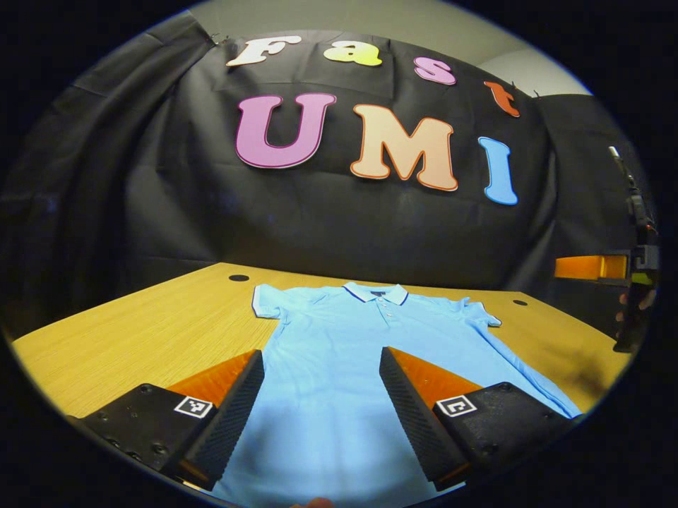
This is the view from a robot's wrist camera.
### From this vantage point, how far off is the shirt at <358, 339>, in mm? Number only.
307

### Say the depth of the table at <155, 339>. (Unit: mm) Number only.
206

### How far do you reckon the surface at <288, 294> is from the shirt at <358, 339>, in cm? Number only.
20.5

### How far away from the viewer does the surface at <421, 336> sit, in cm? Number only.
32.7

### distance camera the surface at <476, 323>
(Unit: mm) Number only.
363

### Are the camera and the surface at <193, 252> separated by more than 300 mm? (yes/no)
Yes.

